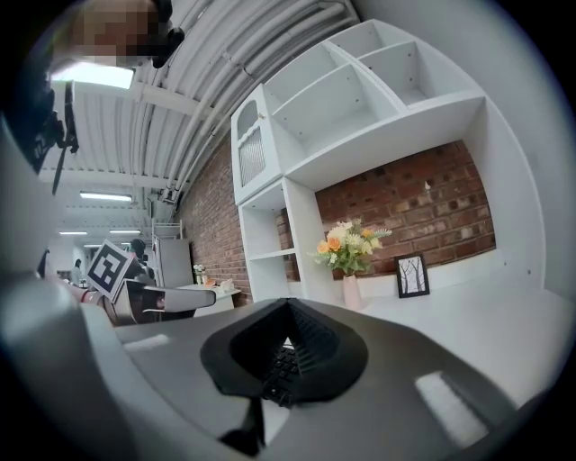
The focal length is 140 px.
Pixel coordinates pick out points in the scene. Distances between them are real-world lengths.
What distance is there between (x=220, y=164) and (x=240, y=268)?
1218 millimetres

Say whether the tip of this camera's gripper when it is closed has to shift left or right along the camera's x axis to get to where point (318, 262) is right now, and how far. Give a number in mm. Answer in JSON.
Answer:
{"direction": "right", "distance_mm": 92}

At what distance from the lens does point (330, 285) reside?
0.510 m

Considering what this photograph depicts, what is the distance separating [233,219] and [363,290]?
1.114m

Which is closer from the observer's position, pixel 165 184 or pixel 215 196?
pixel 215 196

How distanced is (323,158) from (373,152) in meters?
0.169

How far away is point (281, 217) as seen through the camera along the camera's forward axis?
837mm

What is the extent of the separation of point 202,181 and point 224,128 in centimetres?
82.2

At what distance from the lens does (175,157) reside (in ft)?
4.844

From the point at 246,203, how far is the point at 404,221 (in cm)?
66.8

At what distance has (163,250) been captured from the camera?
1.529 meters

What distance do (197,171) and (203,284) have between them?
5.825 ft

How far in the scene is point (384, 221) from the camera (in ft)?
1.657

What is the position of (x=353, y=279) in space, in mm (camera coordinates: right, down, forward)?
(211, 162, 411)

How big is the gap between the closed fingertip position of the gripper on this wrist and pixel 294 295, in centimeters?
63.5

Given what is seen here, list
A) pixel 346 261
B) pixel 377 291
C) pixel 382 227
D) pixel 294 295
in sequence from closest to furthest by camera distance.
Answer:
1. pixel 346 261
2. pixel 377 291
3. pixel 382 227
4. pixel 294 295

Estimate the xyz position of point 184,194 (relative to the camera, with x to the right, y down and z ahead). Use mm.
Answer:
(-2194, -763, 2376)

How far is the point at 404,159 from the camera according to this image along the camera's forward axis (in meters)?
0.438

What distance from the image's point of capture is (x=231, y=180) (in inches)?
48.32

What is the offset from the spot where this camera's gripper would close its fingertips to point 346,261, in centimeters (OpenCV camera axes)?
(16.4, 3.2, 24.4)

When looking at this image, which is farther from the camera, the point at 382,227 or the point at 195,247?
the point at 195,247

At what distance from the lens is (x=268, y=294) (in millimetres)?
584

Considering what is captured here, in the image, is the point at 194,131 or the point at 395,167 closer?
the point at 395,167

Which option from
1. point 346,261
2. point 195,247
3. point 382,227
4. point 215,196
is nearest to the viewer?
point 346,261

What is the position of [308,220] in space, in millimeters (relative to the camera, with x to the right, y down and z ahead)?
(69, -38, 489)

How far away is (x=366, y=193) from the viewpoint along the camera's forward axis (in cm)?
54.7

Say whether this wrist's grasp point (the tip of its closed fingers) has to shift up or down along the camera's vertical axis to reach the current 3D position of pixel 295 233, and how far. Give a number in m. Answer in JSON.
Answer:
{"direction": "up", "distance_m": 0.044}
